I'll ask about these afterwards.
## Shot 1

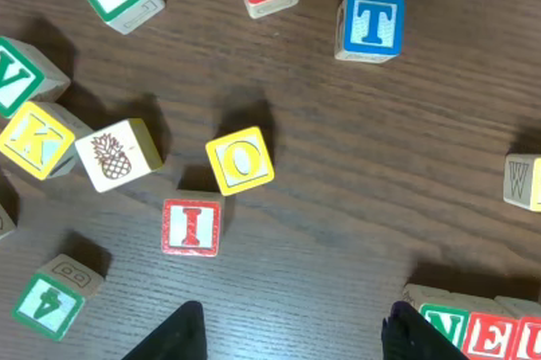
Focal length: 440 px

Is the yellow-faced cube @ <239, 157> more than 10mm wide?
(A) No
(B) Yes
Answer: B
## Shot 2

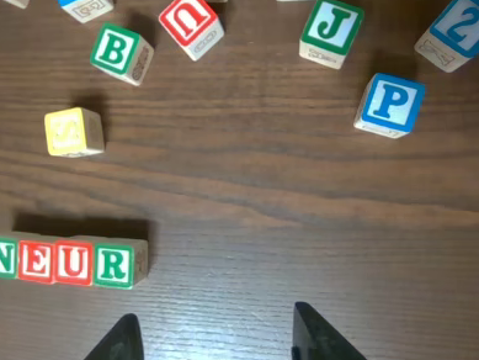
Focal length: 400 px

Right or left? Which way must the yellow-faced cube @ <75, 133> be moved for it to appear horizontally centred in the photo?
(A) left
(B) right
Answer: B
